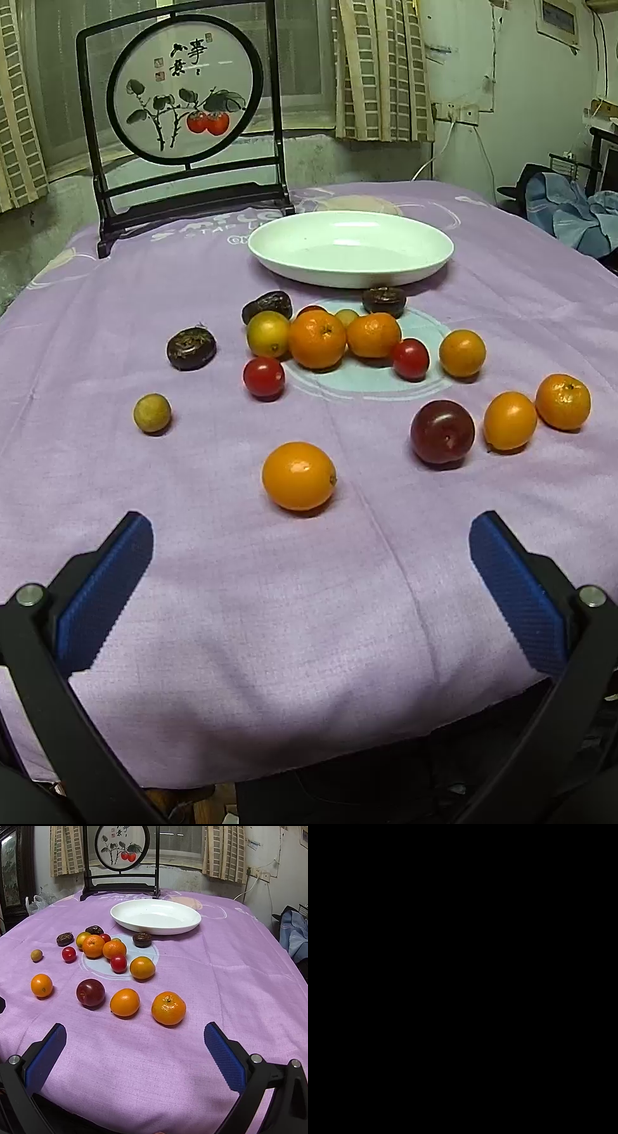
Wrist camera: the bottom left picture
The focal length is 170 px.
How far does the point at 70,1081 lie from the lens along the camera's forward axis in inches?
5.10

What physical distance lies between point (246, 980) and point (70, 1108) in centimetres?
32.6

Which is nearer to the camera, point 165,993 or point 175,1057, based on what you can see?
point 175,1057

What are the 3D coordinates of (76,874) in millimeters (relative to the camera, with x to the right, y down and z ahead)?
(-684, -979, 1172)

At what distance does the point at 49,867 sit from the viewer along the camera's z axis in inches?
43.89

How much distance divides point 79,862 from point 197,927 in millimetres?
1251

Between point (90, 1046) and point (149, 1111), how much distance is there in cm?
9.5

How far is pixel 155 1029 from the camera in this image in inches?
7.77

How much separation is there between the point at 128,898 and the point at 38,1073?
0.694m

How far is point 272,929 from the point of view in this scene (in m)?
1.183

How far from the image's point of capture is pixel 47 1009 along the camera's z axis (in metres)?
0.200

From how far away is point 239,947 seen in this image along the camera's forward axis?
0.368 metres

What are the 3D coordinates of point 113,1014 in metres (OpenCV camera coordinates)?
(-0.055, 0.046, 0.215)

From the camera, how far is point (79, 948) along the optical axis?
31.9 cm

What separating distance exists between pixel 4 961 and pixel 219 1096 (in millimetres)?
495

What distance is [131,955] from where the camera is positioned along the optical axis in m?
0.324

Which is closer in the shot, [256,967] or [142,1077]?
[142,1077]

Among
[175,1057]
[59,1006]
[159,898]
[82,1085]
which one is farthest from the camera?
[159,898]

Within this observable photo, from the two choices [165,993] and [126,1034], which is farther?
[165,993]

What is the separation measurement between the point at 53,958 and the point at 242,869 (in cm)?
124.6

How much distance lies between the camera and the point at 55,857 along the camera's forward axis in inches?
35.71

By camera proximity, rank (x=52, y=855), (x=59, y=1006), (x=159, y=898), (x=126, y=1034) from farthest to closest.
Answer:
(x=52, y=855)
(x=159, y=898)
(x=59, y=1006)
(x=126, y=1034)

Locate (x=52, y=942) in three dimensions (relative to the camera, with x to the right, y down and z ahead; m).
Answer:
(-0.254, -0.094, 0.352)
